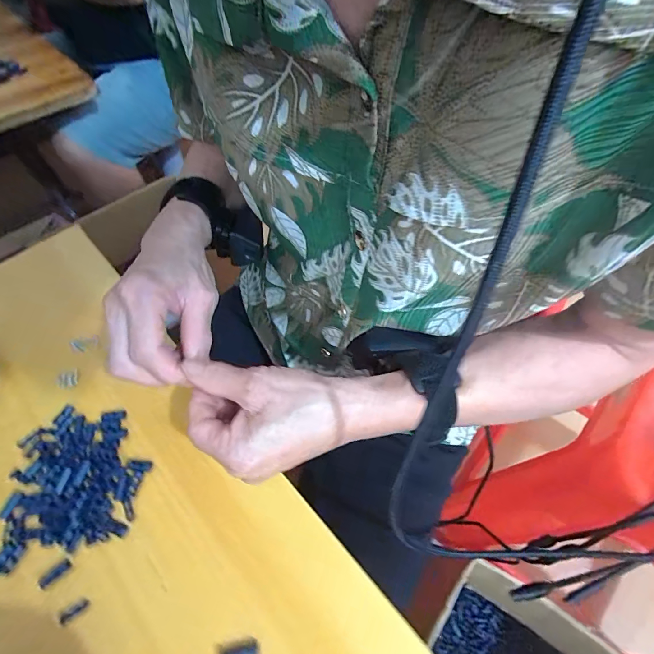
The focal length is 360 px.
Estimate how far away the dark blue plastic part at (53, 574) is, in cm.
25.0
